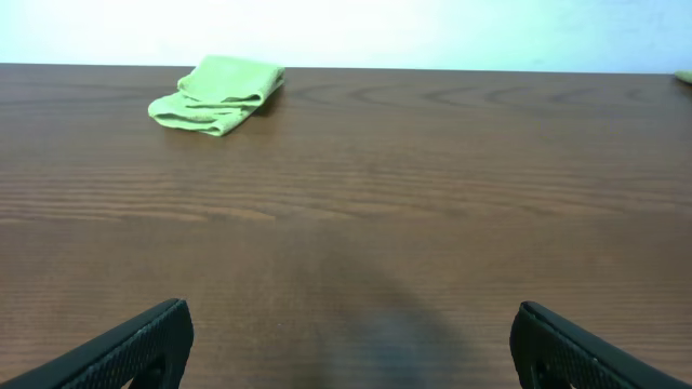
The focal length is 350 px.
is the green cloth at (229, 85) on the gripper's right side
=> No.
how far till the fingertips are even with the green cloth at (229, 85)
Roughly is fine.
=> 41 centimeters.
